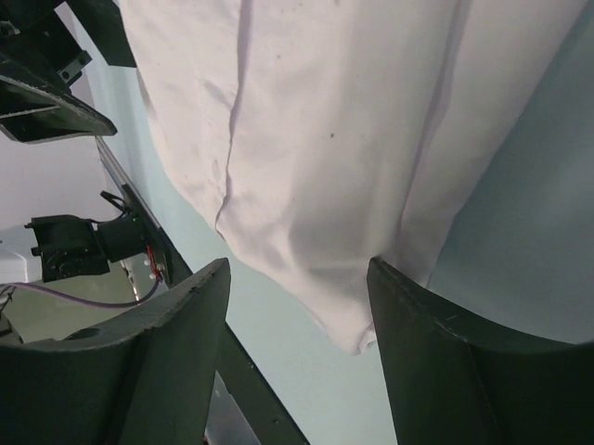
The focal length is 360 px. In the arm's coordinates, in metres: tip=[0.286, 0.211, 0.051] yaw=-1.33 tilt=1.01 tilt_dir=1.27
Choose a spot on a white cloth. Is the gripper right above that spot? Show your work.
White cloth: pixel (329, 130)
Spot straight below the gripper: (331, 253)
Error right in the picture ~ -0.004 m
Error up in the picture ~ 0.052 m
Picture right, in the arm's axes = (cos(yaw), sin(yaw)) = (cos(-1.33), sin(-1.33)) = (0.238, -0.971)
Picture up, in the arm's axes = (-sin(yaw), cos(yaw)) = (0.971, 0.238)
Move = error right * picture right + error up * picture up = -0.004 * (0.238, -0.971) + 0.052 * (0.971, 0.238) = (0.050, 0.016) m
New position = tip + move = (0.286, 0.211) + (0.050, 0.016) = (0.336, 0.227) m
Length of the move = sqrt(0.050**2 + 0.016**2) = 0.052 m
Lined up (within 0.02 m)? 0.052 >= 0.02, so no
